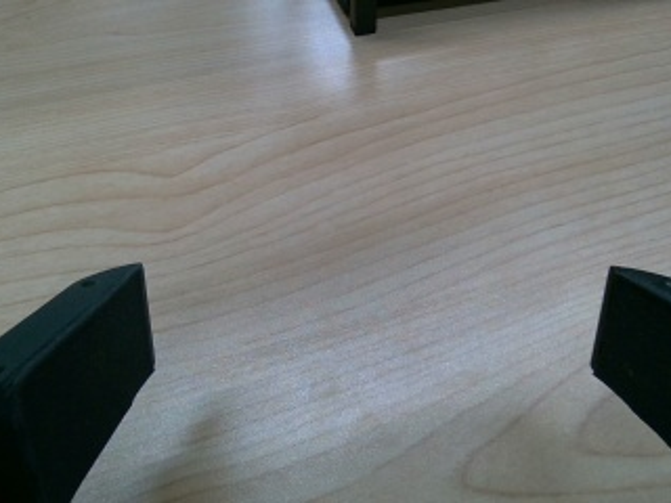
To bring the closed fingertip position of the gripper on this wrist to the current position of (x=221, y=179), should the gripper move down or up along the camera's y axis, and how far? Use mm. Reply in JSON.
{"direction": "up", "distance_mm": 32}

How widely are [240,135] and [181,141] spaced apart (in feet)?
0.072

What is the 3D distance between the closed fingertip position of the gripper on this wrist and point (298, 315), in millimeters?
23

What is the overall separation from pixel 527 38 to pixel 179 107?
0.502 ft

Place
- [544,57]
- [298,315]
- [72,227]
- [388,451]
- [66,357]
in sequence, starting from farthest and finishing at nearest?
[544,57] > [72,227] > [298,315] > [388,451] > [66,357]

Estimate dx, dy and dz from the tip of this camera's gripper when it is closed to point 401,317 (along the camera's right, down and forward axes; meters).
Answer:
(0.010, 0.010, 0.009)

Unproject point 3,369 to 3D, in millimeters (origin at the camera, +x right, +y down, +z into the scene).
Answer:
(-43, 15, 57)

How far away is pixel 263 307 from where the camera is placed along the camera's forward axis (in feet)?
0.412

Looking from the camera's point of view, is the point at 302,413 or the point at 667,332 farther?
the point at 302,413

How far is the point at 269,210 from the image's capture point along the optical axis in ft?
0.481

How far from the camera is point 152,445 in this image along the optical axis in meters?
0.105

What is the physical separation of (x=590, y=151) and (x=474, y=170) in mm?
42

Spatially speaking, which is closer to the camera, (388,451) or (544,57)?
(388,451)

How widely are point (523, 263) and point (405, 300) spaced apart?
0.037 m

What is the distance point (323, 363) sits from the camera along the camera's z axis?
0.115 meters

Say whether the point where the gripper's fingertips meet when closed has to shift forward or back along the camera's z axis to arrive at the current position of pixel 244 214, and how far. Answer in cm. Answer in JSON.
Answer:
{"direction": "forward", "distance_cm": 3.2}

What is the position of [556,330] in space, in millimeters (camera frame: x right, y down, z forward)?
(57, 20, 118)

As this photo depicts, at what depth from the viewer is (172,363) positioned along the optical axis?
0.117 meters

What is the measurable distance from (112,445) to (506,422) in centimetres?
9.2

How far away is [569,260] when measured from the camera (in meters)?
0.131

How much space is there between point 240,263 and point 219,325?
0.021 meters

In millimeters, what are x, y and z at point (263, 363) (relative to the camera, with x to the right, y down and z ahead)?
(-18, 29, 116)

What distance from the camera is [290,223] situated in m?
0.143

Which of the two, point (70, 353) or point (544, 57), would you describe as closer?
point (70, 353)

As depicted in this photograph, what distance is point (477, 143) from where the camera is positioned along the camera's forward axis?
0.162 metres

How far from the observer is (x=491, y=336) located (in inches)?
4.65

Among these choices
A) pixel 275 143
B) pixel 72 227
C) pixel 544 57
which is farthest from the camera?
pixel 544 57
